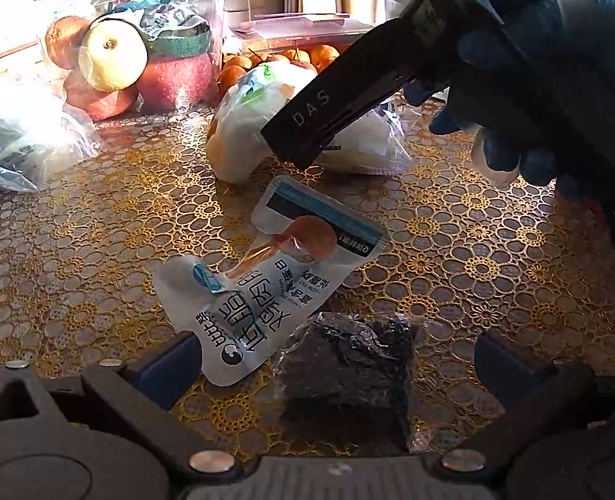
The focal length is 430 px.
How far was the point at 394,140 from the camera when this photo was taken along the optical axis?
26.8 cm

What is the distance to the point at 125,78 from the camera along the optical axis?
1.156 feet

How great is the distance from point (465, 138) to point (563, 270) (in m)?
0.169

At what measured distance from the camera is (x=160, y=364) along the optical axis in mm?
107

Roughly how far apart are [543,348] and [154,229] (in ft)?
0.759

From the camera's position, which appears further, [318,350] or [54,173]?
[54,173]

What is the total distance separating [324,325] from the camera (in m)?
0.165

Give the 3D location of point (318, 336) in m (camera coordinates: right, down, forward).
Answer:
(0.004, 0.033, 0.163)

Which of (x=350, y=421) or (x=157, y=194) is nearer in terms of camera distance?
(x=350, y=421)

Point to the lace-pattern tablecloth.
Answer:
(28, 263)

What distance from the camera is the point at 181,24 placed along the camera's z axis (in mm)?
400

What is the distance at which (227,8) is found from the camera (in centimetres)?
143.5

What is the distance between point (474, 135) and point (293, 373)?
28.4cm

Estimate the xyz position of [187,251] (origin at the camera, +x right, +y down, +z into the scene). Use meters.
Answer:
(-0.070, 0.001, 0.243)

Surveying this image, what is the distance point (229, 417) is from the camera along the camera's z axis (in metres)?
0.162

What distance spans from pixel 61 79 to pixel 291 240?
0.317m

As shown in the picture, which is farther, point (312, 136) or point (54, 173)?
point (54, 173)

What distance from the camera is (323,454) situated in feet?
0.487
